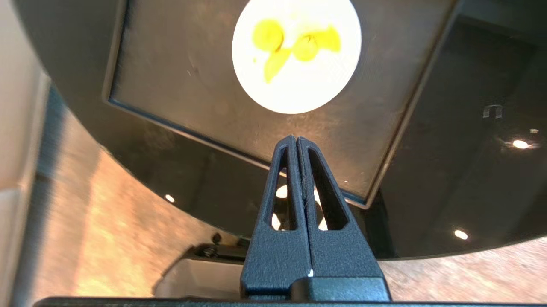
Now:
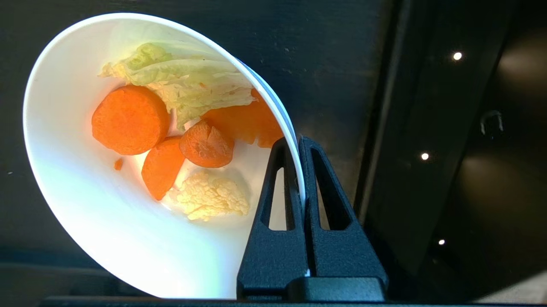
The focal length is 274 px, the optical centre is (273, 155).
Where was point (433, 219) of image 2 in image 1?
[438, 172]
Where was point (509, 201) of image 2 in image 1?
[494, 172]
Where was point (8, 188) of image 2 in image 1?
[186, 84]
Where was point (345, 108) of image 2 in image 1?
[398, 81]
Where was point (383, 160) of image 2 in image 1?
[413, 120]
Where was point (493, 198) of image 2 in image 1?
[483, 167]
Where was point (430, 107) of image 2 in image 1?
[450, 94]
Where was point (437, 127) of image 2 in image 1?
[453, 107]
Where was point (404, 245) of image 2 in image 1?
[414, 186]
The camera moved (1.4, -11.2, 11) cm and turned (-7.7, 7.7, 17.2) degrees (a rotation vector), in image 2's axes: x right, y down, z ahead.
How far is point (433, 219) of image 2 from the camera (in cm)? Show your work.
Same point in image 1: (438, 172)
Lens distortion: small
Without the rotation = (438, 172) rotated by (7.7, -7.7, -17.2) degrees = (386, 94)
Disparity in y = 94 - 219 = -125 px
Pixels from centre = 94 - 155 = -61 px
Depth = (focal length * move down - pixels from centre * move ahead) / disparity = (274 * (-11.2) - (-61) * 11) / (-125) = (-3068.8 - (-671)) / (-125) = -2397.8 / (-125) = 19.2 cm
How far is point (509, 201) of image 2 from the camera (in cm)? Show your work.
Same point in image 1: (494, 172)
Lens distortion: small
Without the rotation = (494, 172) rotated by (7.7, -7.7, -17.2) degrees = (432, 80)
Disparity in y = 80 - 201 = -121 px
Pixels from centre = 80 - 155 = -75 px
Depth = (focal length * move down - pixels from centre * move ahead) / disparity = (274 * (-11.2) - (-75) * 11) / (-121) = (-3068.8 - (-825)) / (-121) = -2243.8 / (-121) = 18.5 cm
